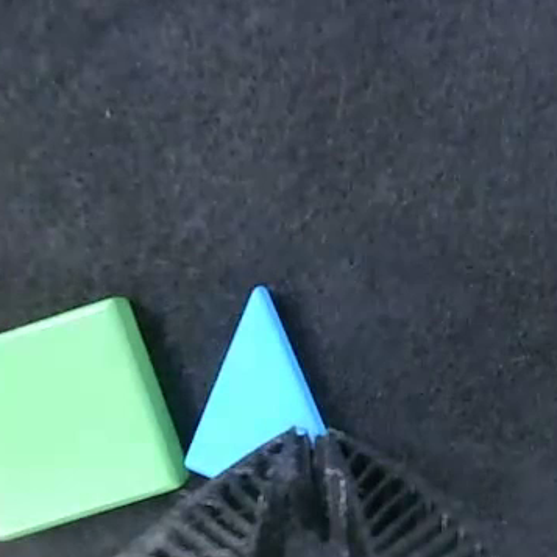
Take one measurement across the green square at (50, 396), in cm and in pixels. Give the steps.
True span ≈ 3.5 cm
Endpoints: (27, 326), (88, 513)
Apparent span = √((88 - 27)² + (513 - 326)²) = 197 px
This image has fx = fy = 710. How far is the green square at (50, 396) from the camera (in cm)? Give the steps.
Distance from the camera = focal length · true span / apparent span = 710 · 3.5 / 197 = 12.6 cm
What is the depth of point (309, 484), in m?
0.12
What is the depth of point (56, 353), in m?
0.13
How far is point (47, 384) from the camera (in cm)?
12.7
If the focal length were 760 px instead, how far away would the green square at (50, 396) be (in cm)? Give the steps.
Distance from the camera = focal length · true span / apparent span = 760 · 3.5 / 197 = 13.5 cm
